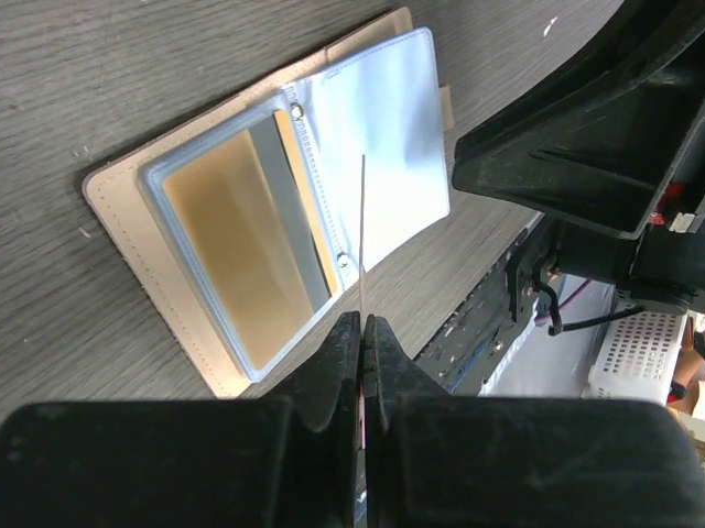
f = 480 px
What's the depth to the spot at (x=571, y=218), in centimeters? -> 19.9
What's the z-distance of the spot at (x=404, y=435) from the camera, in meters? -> 0.032
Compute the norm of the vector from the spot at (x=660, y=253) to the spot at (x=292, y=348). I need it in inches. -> 12.5
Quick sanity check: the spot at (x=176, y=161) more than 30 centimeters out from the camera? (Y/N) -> N
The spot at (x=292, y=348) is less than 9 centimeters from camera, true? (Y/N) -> N
